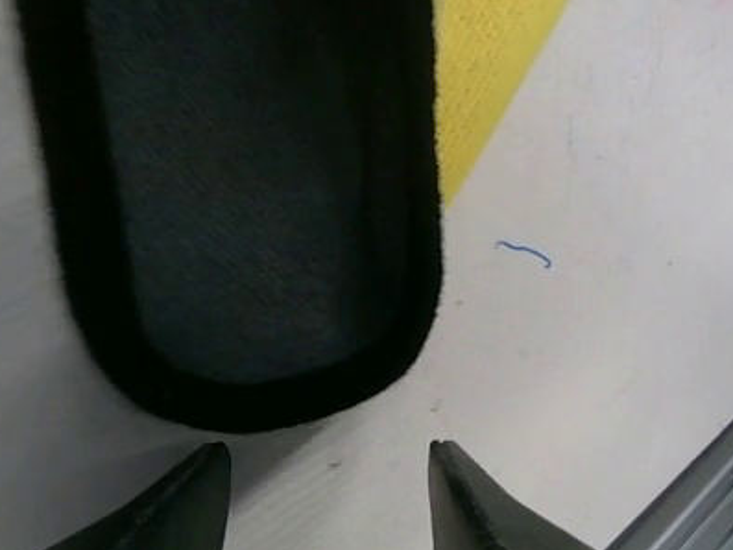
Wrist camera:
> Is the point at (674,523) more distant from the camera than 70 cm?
No
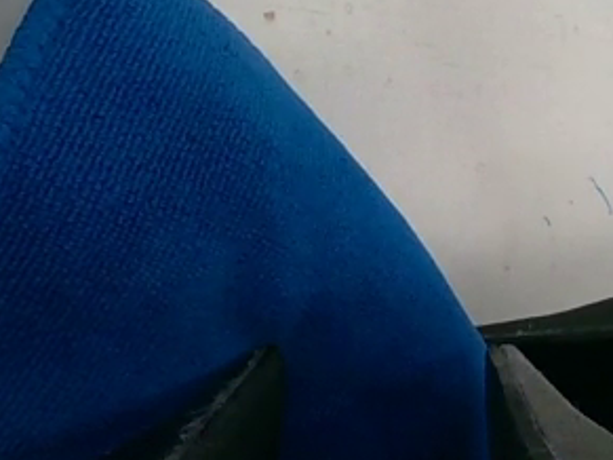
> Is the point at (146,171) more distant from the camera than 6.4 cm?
Yes
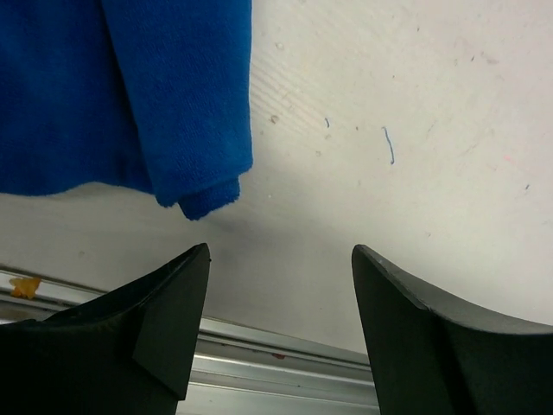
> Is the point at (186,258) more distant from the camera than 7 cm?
Yes
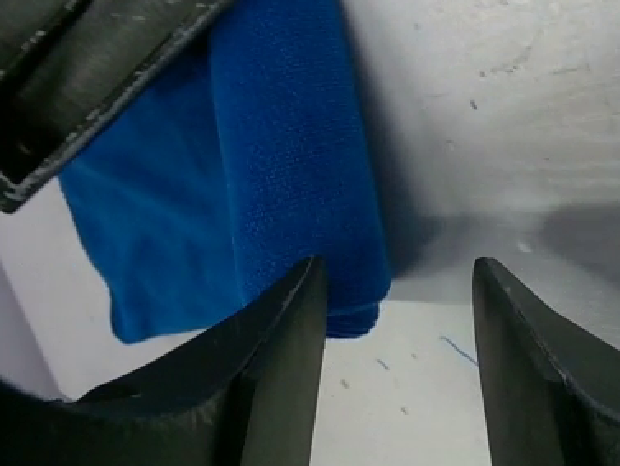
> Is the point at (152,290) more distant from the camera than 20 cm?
Yes
